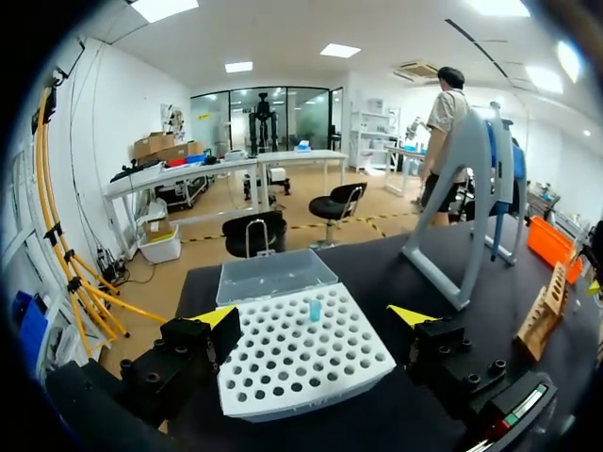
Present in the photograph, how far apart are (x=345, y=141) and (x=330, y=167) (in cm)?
76.8

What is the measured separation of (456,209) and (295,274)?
9.337ft

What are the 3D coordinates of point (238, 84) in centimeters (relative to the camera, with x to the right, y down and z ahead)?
(-194.7, -406.6, 395.2)

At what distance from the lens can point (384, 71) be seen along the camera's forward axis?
10.330ft

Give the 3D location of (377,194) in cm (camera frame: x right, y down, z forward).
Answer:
(104.8, -66.2, 303.1)

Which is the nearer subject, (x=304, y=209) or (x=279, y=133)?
(x=304, y=209)

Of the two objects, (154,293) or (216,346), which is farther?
(154,293)

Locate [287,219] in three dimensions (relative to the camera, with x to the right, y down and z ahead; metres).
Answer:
(-0.266, -0.180, 2.236)

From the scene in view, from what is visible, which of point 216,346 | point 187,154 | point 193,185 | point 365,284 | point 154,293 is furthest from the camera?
point 193,185

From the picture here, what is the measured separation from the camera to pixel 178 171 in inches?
49.86

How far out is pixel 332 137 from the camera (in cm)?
537.6

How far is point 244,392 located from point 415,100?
20.077 ft

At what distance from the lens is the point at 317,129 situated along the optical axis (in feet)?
17.260

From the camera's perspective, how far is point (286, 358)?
128 mm

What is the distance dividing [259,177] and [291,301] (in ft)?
10.064

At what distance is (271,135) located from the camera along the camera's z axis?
269.9 centimetres

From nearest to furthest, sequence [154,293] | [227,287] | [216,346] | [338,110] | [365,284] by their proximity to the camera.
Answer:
[216,346], [227,287], [365,284], [154,293], [338,110]

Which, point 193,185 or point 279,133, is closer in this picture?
point 193,185

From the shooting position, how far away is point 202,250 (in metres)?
1.654

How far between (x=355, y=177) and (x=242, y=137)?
10.852ft

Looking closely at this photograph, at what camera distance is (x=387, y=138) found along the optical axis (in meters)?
4.257

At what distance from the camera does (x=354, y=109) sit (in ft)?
12.909

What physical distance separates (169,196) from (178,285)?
1.728 meters
